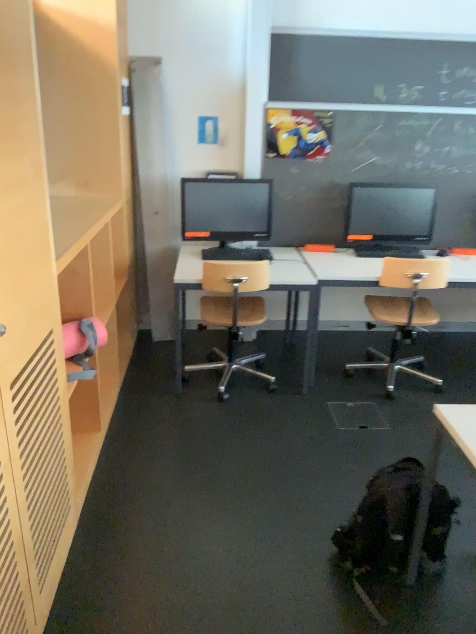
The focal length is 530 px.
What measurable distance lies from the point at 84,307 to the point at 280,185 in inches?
64.9

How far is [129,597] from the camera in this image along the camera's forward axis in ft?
5.96

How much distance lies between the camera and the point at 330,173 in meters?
3.58

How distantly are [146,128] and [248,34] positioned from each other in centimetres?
90

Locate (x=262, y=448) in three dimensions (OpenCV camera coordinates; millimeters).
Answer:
(131, 702, 2686)

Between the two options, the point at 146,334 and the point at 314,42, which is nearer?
the point at 314,42

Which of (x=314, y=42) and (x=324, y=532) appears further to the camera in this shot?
(x=314, y=42)

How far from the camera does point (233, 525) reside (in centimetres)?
216

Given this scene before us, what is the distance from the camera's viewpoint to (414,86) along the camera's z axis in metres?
3.52

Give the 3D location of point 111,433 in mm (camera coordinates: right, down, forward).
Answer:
(-655, 645, 2766)

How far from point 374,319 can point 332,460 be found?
41.8 inches

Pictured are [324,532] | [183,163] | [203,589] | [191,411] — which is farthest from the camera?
[183,163]

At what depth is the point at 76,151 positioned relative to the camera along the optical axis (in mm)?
3191

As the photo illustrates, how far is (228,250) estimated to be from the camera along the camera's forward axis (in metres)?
3.06

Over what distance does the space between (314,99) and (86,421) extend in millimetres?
2489

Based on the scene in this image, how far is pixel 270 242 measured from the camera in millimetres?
3684

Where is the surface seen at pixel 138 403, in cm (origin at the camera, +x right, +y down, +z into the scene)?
(-57, 54, 307)

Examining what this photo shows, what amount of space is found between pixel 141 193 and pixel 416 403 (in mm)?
2316

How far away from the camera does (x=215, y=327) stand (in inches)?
127

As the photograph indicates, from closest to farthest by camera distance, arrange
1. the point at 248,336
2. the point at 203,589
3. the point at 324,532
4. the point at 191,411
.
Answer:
the point at 203,589 → the point at 324,532 → the point at 191,411 → the point at 248,336

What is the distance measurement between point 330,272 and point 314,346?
811 millimetres

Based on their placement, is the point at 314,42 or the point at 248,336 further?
the point at 248,336

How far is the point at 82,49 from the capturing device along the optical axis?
300cm
